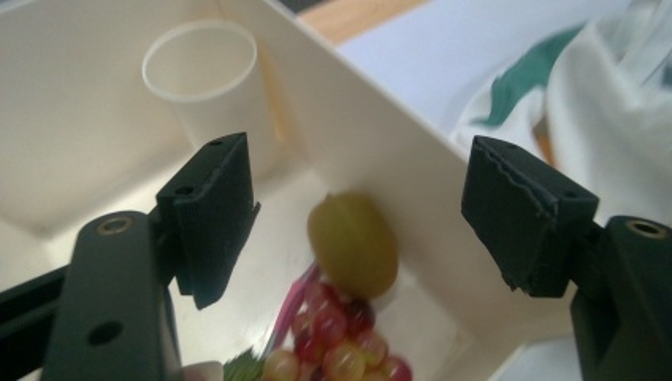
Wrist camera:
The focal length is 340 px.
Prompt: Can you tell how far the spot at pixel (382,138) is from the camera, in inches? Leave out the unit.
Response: 7

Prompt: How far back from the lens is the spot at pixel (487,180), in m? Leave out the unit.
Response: 0.10

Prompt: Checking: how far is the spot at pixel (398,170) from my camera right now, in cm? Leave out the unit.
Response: 17

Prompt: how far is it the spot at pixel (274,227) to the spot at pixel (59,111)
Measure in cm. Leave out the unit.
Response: 16

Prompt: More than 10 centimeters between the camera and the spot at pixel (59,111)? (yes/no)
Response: yes

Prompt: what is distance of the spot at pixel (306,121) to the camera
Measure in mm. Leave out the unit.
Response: 238

